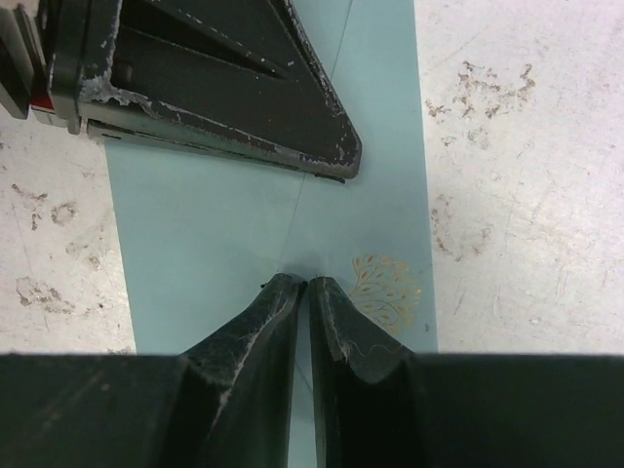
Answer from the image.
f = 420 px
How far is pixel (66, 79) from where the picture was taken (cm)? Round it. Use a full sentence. From the viewpoint of this photo, pixel (66, 79) is 8 cm away.
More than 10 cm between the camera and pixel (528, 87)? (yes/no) yes
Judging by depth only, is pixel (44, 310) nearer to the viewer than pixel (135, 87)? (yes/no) no
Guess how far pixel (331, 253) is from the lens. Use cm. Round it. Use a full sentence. The distance between the camera and pixel (331, 253) comes out to 15 cm.
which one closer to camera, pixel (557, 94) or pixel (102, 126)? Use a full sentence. Between pixel (557, 94) and pixel (102, 126), the lens is nearest to pixel (102, 126).
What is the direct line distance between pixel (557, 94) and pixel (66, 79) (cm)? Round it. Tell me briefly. Pixel (557, 94) and pixel (66, 79) are 15 cm apart.
